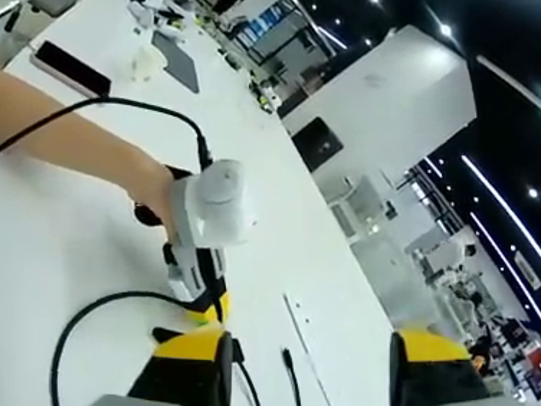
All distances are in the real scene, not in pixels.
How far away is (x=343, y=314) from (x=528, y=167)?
3.998m

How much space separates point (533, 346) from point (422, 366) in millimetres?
6276

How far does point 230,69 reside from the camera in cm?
144.4

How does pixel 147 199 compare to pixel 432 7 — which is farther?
pixel 432 7

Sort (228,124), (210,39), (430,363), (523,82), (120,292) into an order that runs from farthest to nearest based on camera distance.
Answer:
1. (523,82)
2. (210,39)
3. (228,124)
4. (120,292)
5. (430,363)

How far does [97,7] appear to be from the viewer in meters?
0.589

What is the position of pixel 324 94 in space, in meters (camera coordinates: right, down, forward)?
(0.622, -1.284, 3.376)

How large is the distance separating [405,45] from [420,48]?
21.1 cm

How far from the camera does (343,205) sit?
2.772 meters

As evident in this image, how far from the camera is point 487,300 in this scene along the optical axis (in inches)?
165.86

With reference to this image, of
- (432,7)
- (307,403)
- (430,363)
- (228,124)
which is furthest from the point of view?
(432,7)

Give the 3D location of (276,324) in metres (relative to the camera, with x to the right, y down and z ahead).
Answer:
(0.007, 0.201, 0.474)

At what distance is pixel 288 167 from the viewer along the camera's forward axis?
116.0cm

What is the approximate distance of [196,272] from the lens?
300mm

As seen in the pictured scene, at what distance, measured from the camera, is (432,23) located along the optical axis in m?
2.745

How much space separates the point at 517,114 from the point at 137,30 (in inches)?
151.98

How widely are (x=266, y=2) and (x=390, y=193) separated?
3697mm

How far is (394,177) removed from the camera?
10.925 ft

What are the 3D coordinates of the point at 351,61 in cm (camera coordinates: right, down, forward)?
(99.7, -179.2, 342.5)

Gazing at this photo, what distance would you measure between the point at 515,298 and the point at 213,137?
5.941 metres

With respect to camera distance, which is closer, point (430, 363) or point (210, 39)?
point (430, 363)

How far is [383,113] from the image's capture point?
2861 mm

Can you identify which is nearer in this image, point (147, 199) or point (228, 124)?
point (147, 199)
